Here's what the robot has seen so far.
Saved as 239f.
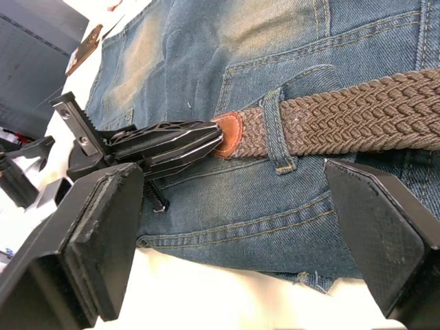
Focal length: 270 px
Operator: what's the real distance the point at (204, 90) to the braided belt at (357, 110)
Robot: 15.0 cm
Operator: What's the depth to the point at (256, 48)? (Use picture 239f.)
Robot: 22.4 cm
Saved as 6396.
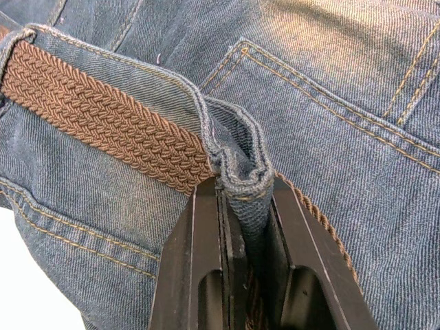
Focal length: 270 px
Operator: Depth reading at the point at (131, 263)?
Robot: 9.6 cm
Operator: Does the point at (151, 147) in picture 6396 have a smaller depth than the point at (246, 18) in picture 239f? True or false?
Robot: True
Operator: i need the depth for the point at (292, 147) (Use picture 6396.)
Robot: 10.7 cm
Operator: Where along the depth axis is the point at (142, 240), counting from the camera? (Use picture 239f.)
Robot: 22.7 cm
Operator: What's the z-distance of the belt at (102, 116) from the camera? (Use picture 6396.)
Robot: 11.2 cm
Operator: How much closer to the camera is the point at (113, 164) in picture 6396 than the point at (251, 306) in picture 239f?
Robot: 4.3 cm
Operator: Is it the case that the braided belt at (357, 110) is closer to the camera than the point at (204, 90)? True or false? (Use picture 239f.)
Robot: True
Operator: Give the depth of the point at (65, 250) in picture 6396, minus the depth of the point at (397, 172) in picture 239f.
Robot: -2.3 cm
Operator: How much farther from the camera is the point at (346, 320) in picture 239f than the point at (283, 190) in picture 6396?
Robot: 4.4 cm
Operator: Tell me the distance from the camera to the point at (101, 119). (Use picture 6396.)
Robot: 11.2 cm
